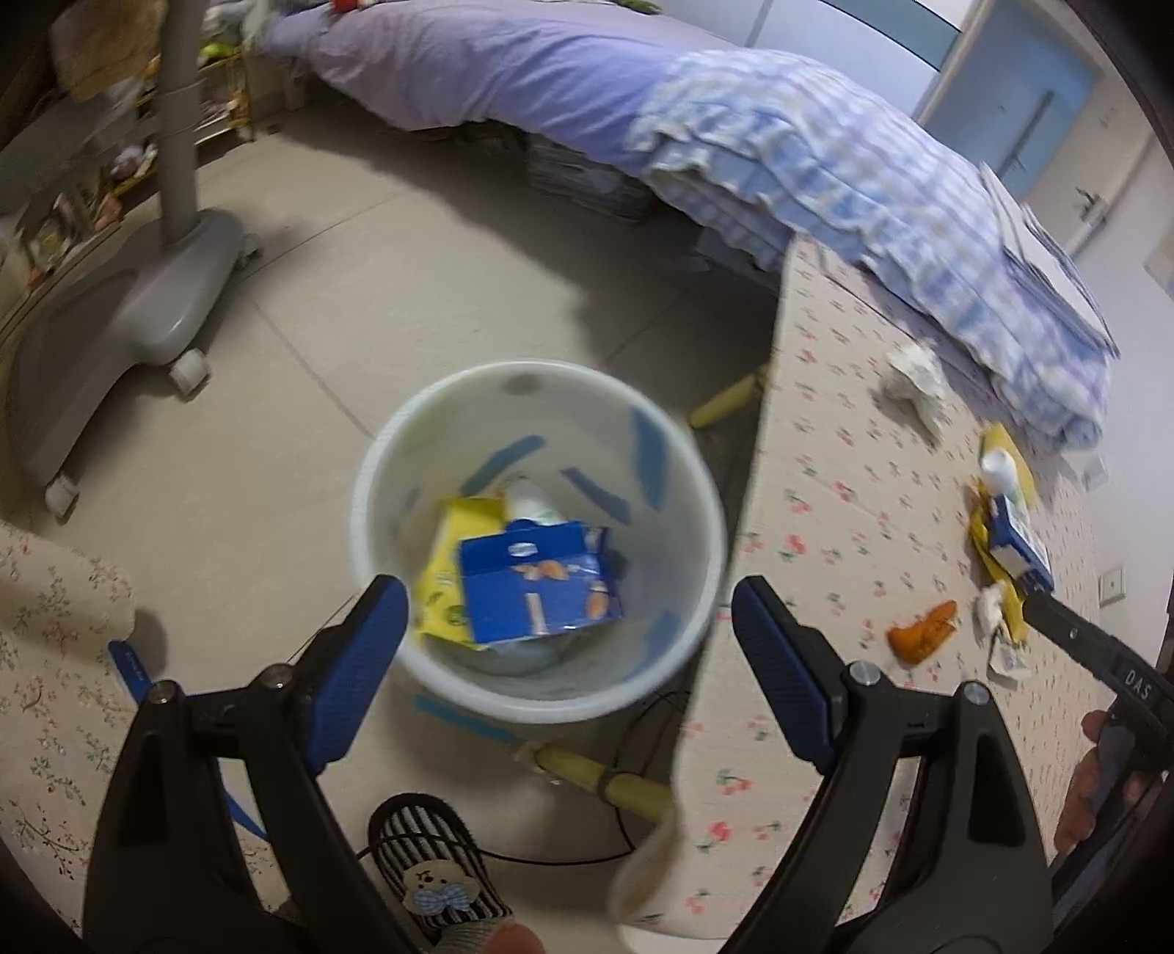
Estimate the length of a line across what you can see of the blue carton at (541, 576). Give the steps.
Physical span: about 9.2 cm
Edges: (464, 591), (601, 565)
Apparent span = sqrt((601 - 464)^2 + (591 - 565)^2) = 139 px
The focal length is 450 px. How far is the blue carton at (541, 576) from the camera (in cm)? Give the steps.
Distance = focal length * physical span / apparent span = 450 * 9.2 / 139 = 29.8 cm
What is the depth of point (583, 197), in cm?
82.5
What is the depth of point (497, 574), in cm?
28.3
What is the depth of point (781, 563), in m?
0.219
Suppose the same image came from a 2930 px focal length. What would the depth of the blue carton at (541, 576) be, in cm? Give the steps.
Distance = focal length * physical span / apparent span = 2930 * 9.2 / 139 = 193.9 cm
